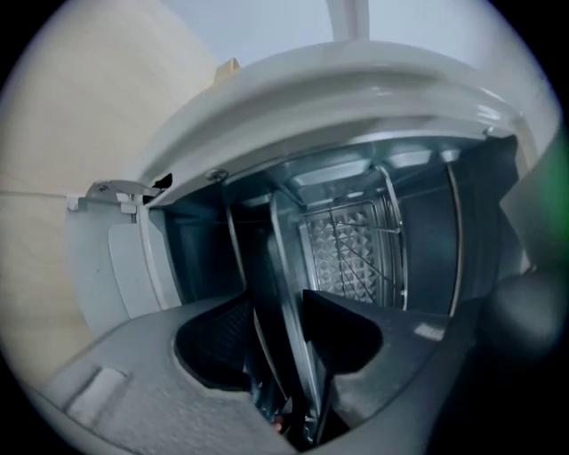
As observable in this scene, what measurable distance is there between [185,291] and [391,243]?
1.012 feet

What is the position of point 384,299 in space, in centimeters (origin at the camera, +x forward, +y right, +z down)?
(23.1, 23.0, 16.5)

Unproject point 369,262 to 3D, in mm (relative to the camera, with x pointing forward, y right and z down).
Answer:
(243, 183, 77)

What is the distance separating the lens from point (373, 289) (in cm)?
24.1

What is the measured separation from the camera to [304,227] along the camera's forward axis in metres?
0.262

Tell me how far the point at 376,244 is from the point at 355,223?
64mm

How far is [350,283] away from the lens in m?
0.254

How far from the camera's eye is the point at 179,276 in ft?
0.222

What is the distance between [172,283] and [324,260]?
257mm

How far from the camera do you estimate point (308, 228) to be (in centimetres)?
26.6

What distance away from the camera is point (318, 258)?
0.879 feet

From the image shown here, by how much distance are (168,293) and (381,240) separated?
1.059 feet

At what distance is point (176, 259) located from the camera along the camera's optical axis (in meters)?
0.070

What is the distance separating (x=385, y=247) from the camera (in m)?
0.229

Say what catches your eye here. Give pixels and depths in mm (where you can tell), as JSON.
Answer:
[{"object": "metal baking tray", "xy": [283, 267]}, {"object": "rack", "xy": [356, 241], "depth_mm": 250}]
